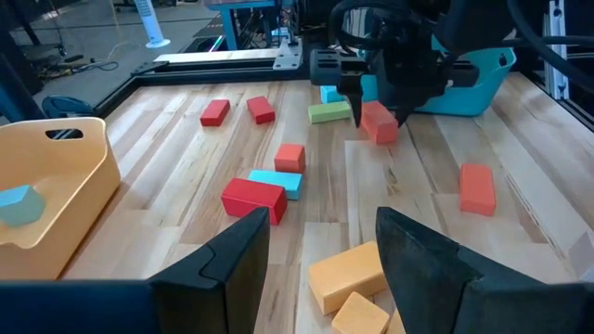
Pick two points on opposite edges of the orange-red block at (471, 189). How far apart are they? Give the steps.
True size ≈ 3.4 cm
Endpoints: (459, 189), (494, 189)
Apparent size = 494 − 459 = 35 px
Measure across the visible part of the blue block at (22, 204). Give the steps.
True size ≈ 4.3 cm
Endpoints: (22, 186), (22, 224)
Apparent size = 224 − 186 = 38 px
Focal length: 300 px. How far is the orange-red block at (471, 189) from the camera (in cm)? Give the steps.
Depth = focal length × true size / apparent size = 300 × 3.4 / 35 = 29.1 cm
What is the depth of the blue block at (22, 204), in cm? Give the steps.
Depth = focal length × true size / apparent size = 300 × 4.3 / 38 = 33.9 cm
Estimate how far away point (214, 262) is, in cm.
6.6
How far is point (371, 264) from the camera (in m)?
0.232
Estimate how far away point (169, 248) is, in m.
0.296
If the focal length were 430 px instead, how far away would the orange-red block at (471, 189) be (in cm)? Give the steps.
Depth = focal length × true size / apparent size = 430 × 3.4 / 35 = 41.8 cm
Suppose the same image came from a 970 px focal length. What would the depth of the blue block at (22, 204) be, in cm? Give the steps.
Depth = focal length × true size / apparent size = 970 × 4.3 / 38 = 109.8 cm
